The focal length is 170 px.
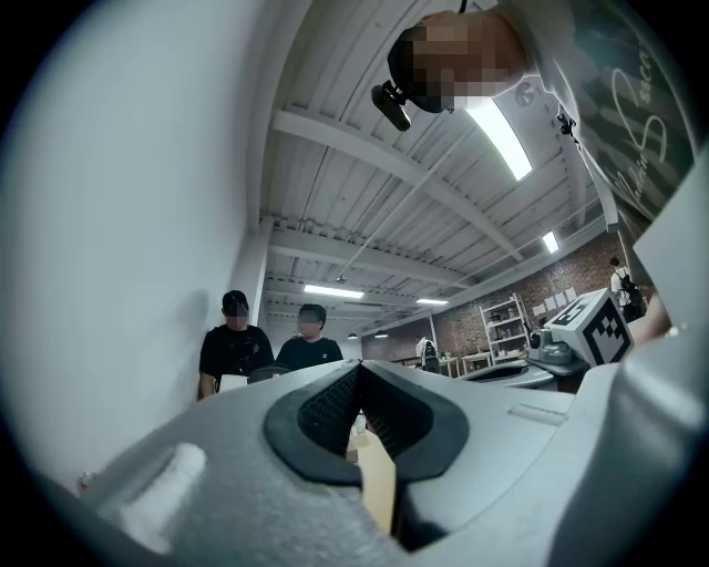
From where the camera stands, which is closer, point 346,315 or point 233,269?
point 233,269

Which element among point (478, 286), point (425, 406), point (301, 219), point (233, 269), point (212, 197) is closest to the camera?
point (425, 406)

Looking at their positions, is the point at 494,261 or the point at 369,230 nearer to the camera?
the point at 369,230

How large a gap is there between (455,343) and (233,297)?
6.143 m

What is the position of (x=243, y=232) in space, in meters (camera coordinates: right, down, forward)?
(-1.240, -0.562, 1.582)

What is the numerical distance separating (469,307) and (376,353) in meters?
3.596

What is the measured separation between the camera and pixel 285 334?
527.5 centimetres

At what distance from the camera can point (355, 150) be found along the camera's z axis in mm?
1218

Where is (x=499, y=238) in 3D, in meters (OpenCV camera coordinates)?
(2.674, -0.842, 2.536)

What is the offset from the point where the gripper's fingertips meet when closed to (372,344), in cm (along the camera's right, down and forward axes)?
(58.4, 223.7, 585.4)

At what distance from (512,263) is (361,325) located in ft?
16.722

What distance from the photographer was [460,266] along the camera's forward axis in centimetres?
401.6

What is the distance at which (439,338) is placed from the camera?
549.8 cm

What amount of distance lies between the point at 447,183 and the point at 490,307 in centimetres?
431.4

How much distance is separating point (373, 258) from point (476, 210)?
6.224ft

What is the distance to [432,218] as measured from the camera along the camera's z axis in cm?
246.0

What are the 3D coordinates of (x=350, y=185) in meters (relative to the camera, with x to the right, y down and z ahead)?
(-0.076, -1.206, 1.885)

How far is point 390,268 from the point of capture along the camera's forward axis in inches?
125.77

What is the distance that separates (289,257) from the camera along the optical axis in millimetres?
3206

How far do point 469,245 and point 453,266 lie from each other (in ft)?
3.075

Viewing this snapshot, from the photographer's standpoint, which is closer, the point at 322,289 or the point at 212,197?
the point at 212,197

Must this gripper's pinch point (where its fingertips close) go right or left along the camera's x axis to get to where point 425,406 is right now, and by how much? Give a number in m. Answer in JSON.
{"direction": "right", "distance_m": 0.021}

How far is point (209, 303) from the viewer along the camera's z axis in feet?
3.179

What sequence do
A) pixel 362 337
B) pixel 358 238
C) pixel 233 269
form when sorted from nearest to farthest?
pixel 233 269 < pixel 358 238 < pixel 362 337

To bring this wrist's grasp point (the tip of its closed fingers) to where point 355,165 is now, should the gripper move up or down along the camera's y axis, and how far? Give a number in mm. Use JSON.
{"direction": "up", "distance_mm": 1369}

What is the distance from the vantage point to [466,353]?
15.341 feet

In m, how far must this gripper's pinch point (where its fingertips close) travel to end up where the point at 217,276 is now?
1.451
